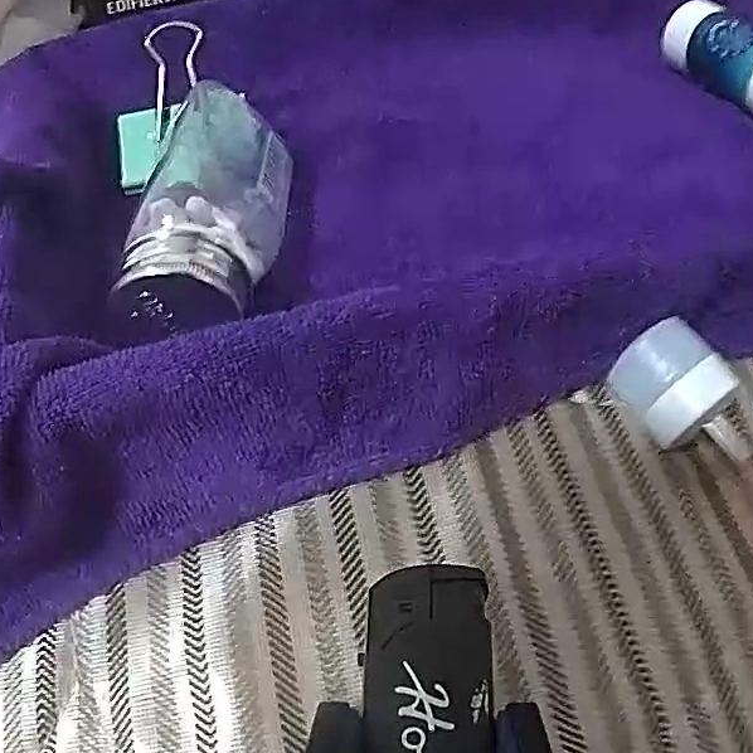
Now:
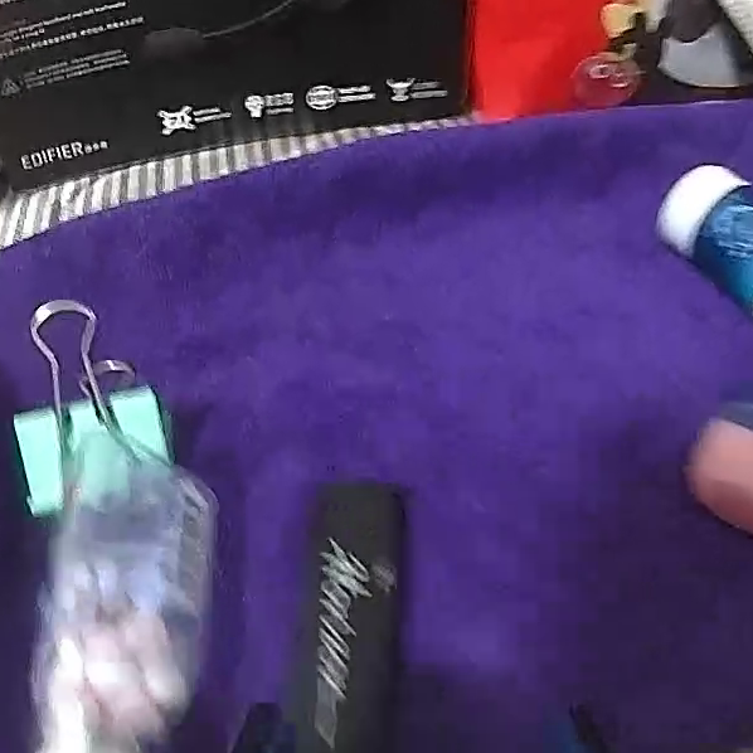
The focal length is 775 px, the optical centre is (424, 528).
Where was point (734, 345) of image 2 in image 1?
[727, 127]
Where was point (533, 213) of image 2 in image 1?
[554, 38]
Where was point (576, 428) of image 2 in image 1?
[597, 151]
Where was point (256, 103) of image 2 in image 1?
out of view
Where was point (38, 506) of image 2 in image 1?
[128, 184]
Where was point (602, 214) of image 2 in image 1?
[614, 44]
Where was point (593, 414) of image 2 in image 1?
[611, 146]
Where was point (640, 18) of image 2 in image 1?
out of view
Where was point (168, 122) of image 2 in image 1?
out of view
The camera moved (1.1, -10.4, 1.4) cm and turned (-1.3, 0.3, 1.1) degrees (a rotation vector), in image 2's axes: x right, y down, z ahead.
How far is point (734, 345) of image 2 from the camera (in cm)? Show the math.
Match in image 1: (727, 127)
Lens distortion: too large to triangulate
Depth ≈ 23.6 cm
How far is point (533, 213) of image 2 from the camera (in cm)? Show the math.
Match in image 1: (554, 38)
Lens distortion: too large to triangulate
Depth ≈ 26.4 cm
